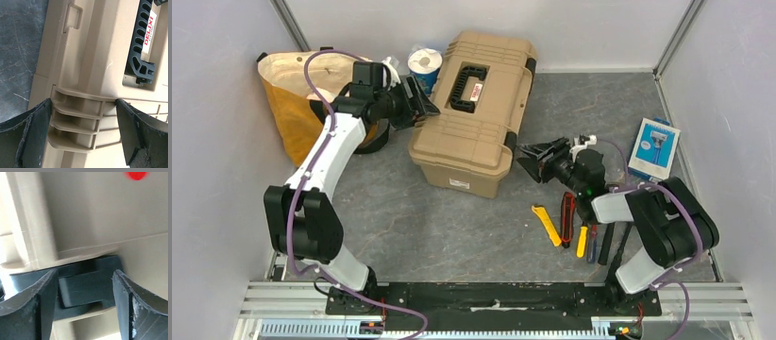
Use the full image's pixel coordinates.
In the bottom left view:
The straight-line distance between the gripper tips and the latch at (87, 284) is 2.3 cm.
